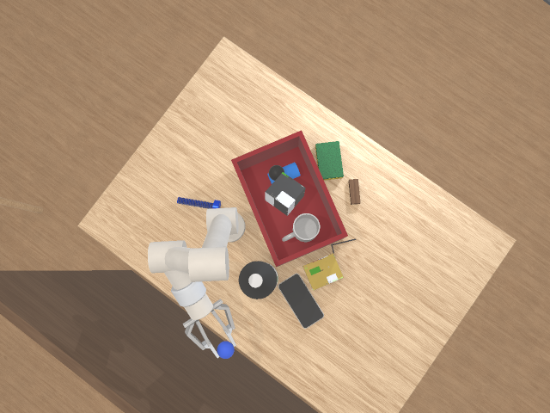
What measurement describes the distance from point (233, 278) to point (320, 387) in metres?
0.37

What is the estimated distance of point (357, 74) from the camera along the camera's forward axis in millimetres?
2418

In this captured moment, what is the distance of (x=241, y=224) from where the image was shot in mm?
1426

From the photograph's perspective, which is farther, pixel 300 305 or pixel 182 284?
pixel 300 305

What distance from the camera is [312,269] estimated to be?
1.42 metres

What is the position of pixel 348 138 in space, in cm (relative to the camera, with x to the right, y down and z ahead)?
(20.8, -19.4, 148.4)

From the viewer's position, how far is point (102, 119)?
242.3 cm

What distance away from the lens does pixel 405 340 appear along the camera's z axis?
1413 millimetres

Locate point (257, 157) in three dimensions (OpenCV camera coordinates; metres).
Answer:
(-0.047, -0.131, 1.409)

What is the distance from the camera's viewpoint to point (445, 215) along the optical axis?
1451 mm

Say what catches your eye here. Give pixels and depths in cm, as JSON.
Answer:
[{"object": "bottle", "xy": [258, 280], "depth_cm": 113.4}, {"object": "box", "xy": [284, 194], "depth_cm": 134.5}, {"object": "ball", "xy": [225, 349], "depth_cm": 119.6}]

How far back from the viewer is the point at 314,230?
1.45 meters

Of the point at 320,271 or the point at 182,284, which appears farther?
the point at 320,271

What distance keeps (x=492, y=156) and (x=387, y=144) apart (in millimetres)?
476

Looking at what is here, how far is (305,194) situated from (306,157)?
0.12 meters

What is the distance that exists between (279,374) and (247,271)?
0.39m

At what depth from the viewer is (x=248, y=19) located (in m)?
2.46

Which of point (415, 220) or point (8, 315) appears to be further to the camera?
point (415, 220)
